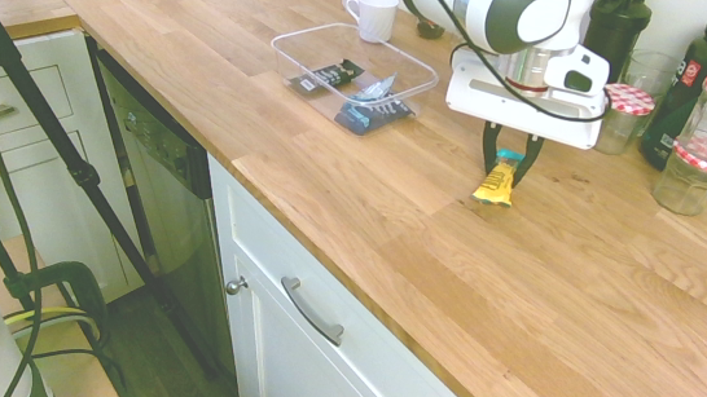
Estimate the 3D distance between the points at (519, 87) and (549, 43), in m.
0.069
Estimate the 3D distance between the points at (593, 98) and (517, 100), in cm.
9.1
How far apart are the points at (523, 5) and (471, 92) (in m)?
0.196
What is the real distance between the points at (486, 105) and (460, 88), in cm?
4.0
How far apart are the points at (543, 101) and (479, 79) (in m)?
0.084
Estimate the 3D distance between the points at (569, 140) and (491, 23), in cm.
22.1
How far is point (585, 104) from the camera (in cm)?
58.9
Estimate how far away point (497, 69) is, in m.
0.628
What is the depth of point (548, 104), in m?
0.619
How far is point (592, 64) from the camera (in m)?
0.584
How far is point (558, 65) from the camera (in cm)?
56.8
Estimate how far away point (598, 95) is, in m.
0.570
